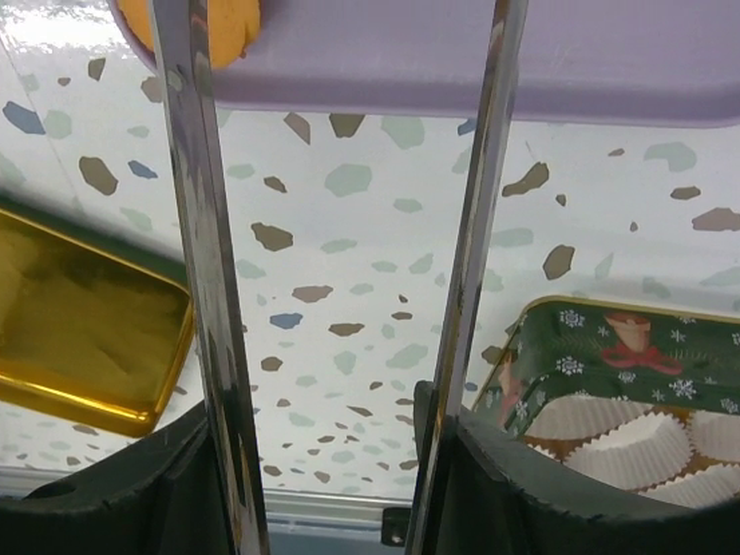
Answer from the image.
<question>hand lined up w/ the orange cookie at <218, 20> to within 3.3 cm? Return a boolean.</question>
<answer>False</answer>
